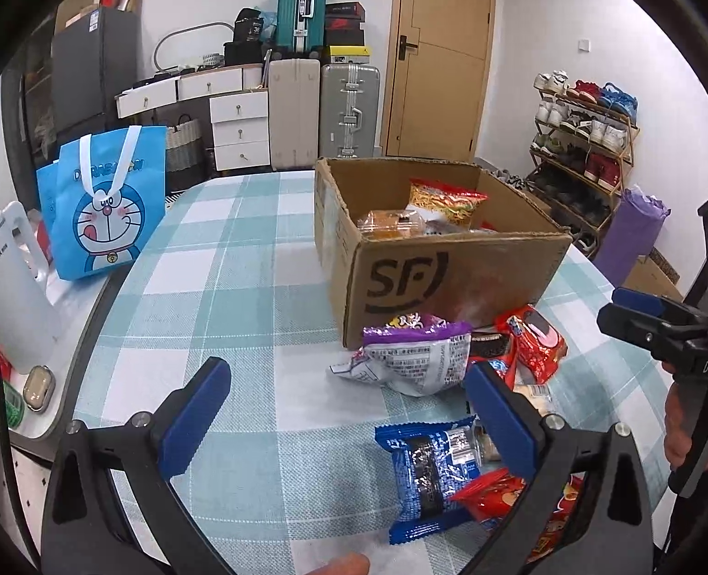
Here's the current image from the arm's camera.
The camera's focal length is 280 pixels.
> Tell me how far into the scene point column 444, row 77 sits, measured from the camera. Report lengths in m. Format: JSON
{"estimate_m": 2.093}
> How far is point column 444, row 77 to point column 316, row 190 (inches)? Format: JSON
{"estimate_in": 109.2}
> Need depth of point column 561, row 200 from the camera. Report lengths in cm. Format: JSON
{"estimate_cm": 157.7}
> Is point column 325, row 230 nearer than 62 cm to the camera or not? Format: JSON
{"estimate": true}
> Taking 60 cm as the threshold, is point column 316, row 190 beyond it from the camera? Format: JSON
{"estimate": false}
